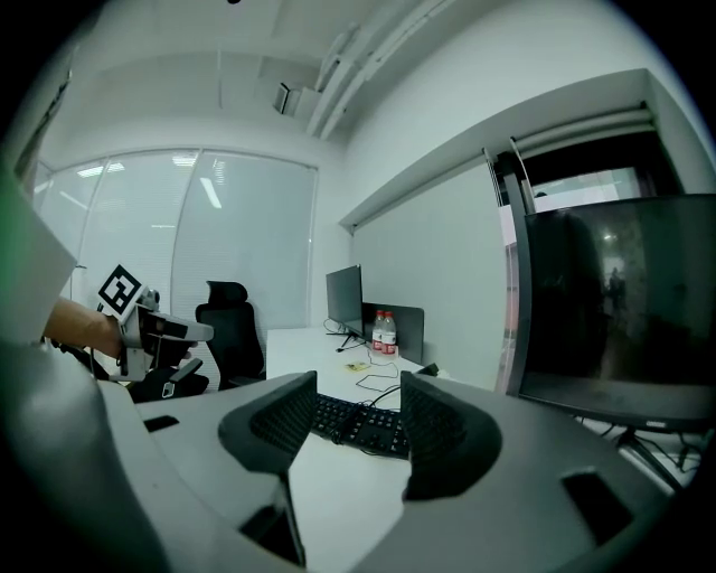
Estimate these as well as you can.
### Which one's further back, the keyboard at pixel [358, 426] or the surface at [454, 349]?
The surface at [454, 349] is the farther one.

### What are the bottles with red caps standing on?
They are standing on the white desk.

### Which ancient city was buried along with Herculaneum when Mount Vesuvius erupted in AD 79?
Pompeii

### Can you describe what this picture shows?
A wide-angle view from between two dark gripper fingers shows a bright office with a long white desk, monitors, a black office chair and someone's arm with a gripper device at the left.

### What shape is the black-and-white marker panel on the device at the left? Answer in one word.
Square

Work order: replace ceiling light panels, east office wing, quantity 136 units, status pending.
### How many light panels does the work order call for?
136 units

